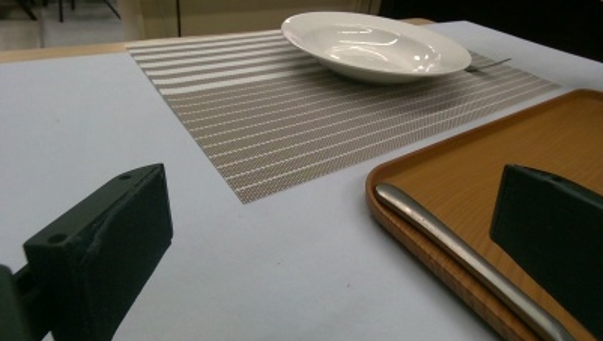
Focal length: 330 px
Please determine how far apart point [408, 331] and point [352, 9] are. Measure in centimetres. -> 212 centimetres
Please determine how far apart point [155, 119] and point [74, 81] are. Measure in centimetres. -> 10 centimetres
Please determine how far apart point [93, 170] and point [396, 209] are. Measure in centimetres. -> 19 centimetres
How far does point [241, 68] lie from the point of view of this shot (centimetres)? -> 35 centimetres
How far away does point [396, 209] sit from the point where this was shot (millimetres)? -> 191 millimetres
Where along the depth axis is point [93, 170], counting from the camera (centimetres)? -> 20 centimetres
